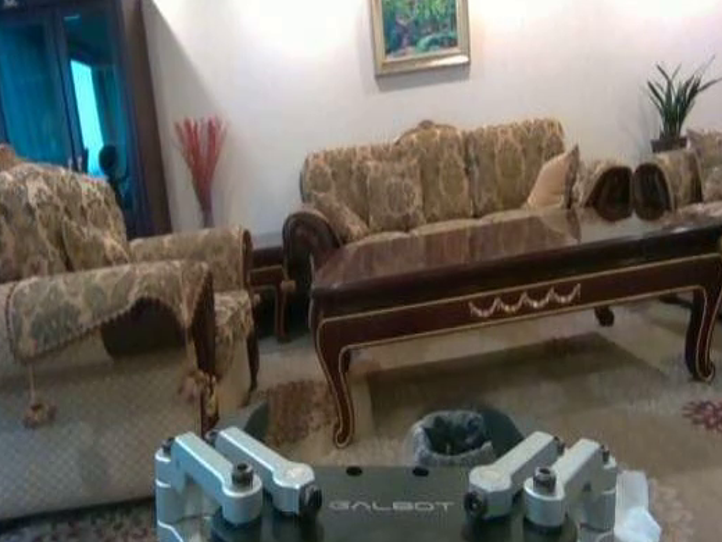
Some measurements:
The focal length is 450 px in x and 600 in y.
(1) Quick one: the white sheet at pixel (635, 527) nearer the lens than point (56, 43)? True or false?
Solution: True
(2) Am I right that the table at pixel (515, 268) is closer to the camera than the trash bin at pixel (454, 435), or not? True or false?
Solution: False
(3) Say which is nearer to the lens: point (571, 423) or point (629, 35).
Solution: Point (571, 423) sits closer.
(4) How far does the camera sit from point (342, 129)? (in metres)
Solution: About 3.64 m.
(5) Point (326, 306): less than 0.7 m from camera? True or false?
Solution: False
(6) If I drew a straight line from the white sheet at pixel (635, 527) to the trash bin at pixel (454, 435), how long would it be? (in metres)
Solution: Looks like 0.50 m.
